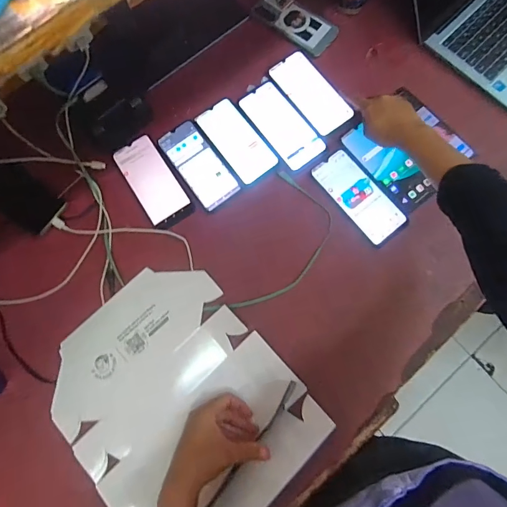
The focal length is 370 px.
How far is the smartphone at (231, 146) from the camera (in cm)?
62.8
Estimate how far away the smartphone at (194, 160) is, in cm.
62.1
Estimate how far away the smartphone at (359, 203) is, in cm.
59.5
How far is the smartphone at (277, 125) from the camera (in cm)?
63.4
